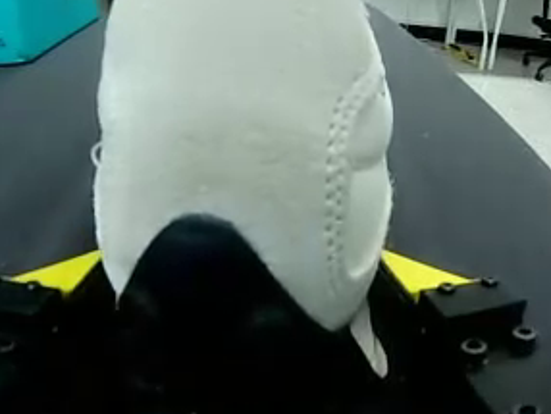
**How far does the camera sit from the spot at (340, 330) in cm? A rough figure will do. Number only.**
8

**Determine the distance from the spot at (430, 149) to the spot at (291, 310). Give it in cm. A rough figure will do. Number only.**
19

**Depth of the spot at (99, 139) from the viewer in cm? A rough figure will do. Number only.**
22

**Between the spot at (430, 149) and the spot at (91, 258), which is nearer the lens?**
spot at (91, 258)

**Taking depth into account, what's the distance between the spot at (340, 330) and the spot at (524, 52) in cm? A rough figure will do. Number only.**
379

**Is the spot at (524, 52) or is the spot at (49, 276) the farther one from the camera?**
spot at (524, 52)

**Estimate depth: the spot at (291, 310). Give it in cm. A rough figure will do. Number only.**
7

